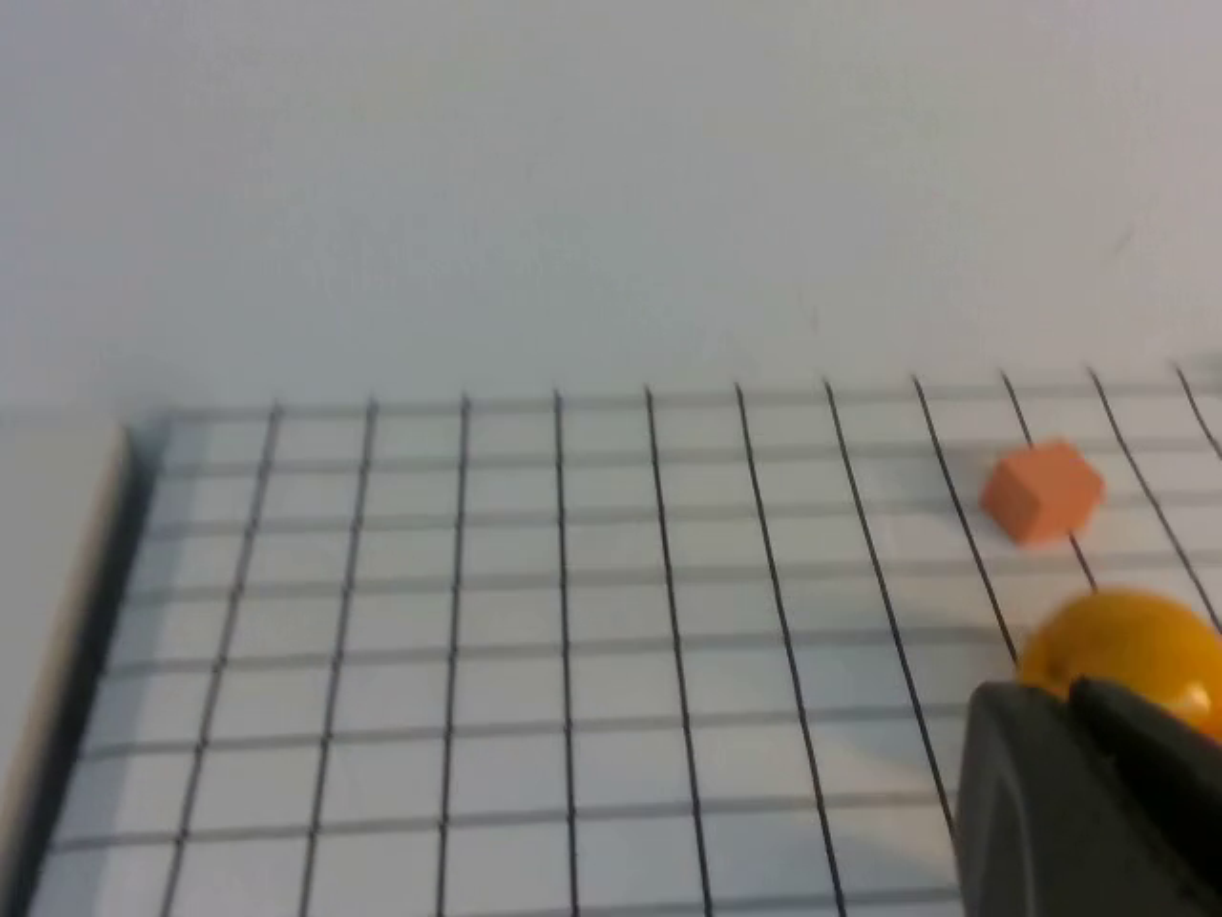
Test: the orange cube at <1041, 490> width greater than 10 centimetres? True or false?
false
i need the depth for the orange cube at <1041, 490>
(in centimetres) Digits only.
56.4
